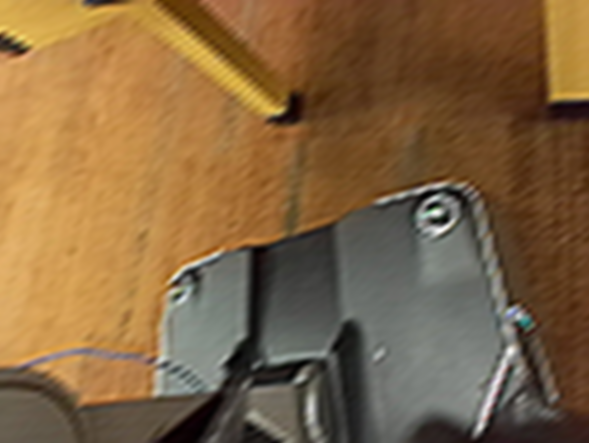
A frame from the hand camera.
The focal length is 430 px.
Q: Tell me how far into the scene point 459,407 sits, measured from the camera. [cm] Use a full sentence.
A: The z-distance from the camera to point 459,407 is 49.2 centimeters.
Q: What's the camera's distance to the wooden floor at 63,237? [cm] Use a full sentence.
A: The camera is separated from the wooden floor at 63,237 by 173.6 centimeters.
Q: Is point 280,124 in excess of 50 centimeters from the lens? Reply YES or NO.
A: YES.
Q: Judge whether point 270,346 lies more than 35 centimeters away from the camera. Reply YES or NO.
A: YES.
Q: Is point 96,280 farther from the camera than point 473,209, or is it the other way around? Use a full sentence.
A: Of the two, point 96,280 and point 473,209, the farther is point 96,280.
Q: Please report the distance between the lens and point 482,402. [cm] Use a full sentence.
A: The depth of point 482,402 is 47.8 centimeters.
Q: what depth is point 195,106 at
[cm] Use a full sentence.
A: From the lens, point 195,106 is about 146.3 centimeters away.
